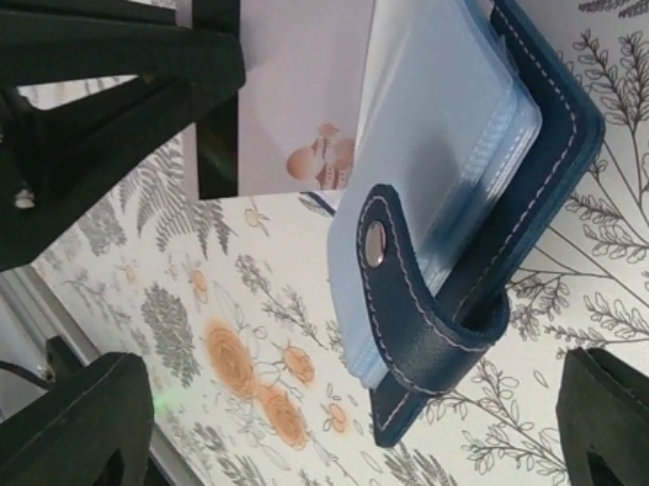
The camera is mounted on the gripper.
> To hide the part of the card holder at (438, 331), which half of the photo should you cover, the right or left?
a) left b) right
b
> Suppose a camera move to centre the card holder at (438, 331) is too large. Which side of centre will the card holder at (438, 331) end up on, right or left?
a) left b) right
a
